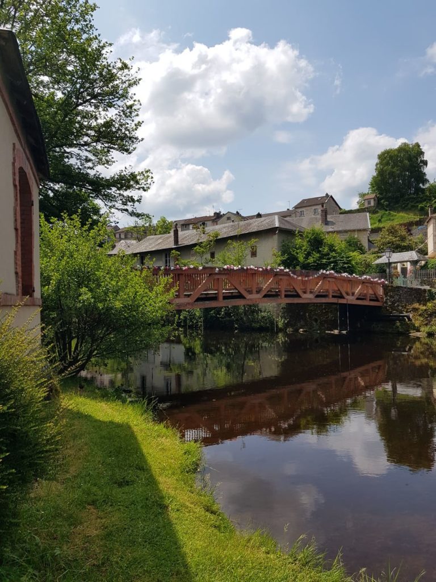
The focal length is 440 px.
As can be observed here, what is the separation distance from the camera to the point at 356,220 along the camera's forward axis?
51469mm

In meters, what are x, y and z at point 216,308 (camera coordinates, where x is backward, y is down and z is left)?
(-34.06, 1.39, 0.11)

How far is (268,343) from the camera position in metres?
26.2

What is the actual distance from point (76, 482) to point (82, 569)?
5.91 feet

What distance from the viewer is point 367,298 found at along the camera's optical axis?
27578 millimetres

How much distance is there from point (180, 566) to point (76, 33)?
54.8ft

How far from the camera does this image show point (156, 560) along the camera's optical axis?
403 centimetres

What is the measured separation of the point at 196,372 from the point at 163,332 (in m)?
6.04

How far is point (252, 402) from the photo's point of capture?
12633 millimetres

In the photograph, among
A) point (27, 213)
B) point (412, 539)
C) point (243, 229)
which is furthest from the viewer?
point (243, 229)

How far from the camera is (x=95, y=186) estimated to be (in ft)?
55.6

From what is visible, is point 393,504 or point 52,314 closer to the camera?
point 393,504

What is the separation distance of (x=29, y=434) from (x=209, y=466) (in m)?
5.11

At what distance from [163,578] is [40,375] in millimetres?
2170

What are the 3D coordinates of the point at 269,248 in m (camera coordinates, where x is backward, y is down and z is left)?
(-35.09, -3.38, -4.10)

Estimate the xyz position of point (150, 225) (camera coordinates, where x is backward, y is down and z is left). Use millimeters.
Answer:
(-61094, -9034, 9349)

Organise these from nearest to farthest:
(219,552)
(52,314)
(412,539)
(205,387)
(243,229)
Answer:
(219,552)
(412,539)
(52,314)
(205,387)
(243,229)

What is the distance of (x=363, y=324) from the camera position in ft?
98.6

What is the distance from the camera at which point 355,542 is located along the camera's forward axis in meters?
5.50

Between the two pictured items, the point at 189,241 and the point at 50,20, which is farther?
the point at 189,241

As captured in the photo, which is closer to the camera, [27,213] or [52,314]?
[27,213]

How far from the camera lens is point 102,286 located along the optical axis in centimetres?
1083

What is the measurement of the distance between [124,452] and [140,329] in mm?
4710
